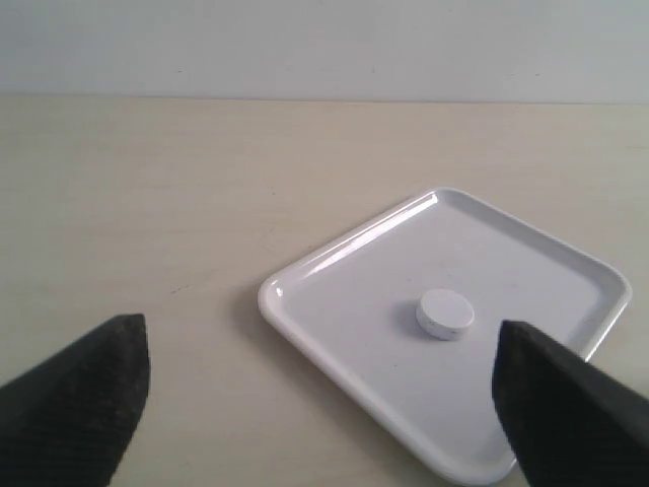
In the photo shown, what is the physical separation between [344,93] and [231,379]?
483 millimetres

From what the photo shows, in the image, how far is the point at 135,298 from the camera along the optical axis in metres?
0.36

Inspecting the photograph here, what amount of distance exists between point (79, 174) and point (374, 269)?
0.995ft

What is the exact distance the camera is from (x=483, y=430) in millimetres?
300

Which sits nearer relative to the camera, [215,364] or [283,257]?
[215,364]

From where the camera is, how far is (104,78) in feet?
2.06

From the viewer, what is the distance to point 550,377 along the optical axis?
0.10 m

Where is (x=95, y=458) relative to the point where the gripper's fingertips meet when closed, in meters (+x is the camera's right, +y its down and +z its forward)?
(-0.045, 0.013, -0.024)

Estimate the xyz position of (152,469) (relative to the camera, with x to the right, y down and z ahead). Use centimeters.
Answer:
(-9.0, 13.1, 26.6)

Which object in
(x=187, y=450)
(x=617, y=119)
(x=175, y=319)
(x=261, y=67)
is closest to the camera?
(x=187, y=450)

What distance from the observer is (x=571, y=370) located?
0.09 m

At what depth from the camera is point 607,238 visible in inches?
18.94

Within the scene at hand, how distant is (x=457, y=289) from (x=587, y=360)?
0.10m

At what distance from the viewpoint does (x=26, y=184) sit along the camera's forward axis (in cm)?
46.9

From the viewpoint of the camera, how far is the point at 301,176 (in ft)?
1.72

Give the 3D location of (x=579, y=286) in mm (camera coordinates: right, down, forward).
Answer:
(213, 54, 417)

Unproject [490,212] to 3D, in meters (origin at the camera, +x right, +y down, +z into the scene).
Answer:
(0.163, -0.008, 0.486)

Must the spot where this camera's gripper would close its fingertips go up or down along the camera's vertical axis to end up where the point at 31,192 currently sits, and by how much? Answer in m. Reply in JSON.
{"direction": "up", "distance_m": 0.058}

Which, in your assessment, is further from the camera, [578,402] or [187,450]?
[187,450]

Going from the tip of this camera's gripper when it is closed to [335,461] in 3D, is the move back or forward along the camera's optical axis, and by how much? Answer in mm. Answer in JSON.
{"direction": "forward", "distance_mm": 159}

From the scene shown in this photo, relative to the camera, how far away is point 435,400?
0.31 metres

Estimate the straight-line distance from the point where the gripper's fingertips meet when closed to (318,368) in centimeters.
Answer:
21.7

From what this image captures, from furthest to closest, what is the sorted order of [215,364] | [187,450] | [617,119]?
[617,119]
[215,364]
[187,450]

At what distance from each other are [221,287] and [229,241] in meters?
0.06

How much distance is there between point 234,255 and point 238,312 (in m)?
0.07

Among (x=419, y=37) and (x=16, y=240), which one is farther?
(x=419, y=37)

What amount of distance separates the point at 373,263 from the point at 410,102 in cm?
37.6
